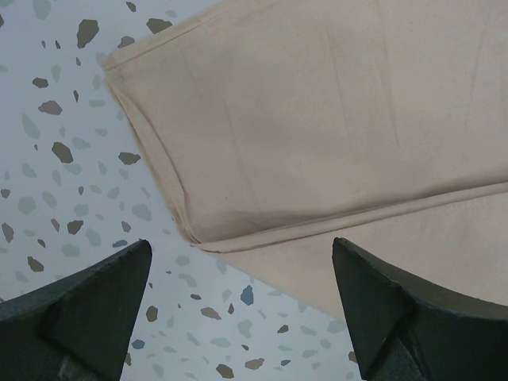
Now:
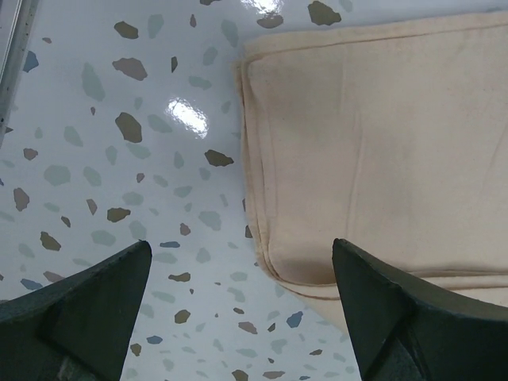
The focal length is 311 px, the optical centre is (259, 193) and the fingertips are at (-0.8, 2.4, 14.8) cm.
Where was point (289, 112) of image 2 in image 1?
[160, 103]
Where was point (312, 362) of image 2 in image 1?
[284, 341]
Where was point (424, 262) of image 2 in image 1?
[332, 205]
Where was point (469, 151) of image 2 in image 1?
[315, 88]
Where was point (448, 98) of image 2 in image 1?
[274, 51]
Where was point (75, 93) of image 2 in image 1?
[21, 137]
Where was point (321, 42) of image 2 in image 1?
[158, 43]
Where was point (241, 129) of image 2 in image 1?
[131, 128]
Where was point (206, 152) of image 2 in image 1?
[119, 155]
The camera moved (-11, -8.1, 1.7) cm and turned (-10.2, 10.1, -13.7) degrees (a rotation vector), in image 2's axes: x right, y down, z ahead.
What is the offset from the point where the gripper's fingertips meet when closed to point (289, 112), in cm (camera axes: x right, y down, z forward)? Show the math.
Same point in image 1: (160, 103)
Lens distortion: small
Without the rotation = (160, 103) rotated by (10.2, -10.1, 13.7) degrees = (121, -2)
Parallax in x = 121 - 289 = -168 px
Pixels from centre = 121 - 259 = -138 px
Depth = (focal length * move right - pixels from centre * move ahead) / parallax = (311 * (-11) - (-138) * 1.7) / (-168) = (-3421 - (-234.6)) / (-168) = -3186.4 / (-168) = 19.0 cm
Right of the camera = (x - centre x) * depth / focal length = (289 - 259) * 19.0 / 311 = 1.8 cm
Down from the camera = (y - centre y) * depth / focal length = (112 - 193) * 19.0 / 311 = -4.9 cm
Offset = (right, down, depth) - fingertips = (1.8, -4.9, 19.0) - (-0.8, 2.4, 14.8) = (2.6, -7.3, 4.2) cm
Between the fingers? no
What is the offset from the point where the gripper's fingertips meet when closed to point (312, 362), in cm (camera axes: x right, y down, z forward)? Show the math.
Same point in image 1: (284, 341)
Lens distortion: small
Without the rotation = (284, 341) rotated by (10.2, -10.1, 13.7) degrees = (202, 275)
Parallax in x = 202 - 312 = -110 px
Pixels from centre = 202 - 259 = -57 px
Depth = (focal length * move right - pixels from centre * move ahead) / parallax = (311 * (-11) - (-57) * 1.7) / (-110) = (-3421 - (-96.9)) / (-110) = -3324.1 / (-110) = 30.2 cm
Right of the camera: about 5.2 cm
Down from the camera: about 16.6 cm
Offset = (right, down, depth) - fingertips = (5.2, 16.6, 30.2) - (-0.8, 2.4, 14.8) = (6.0, 14.2, 15.4) cm
Between the fingers? no
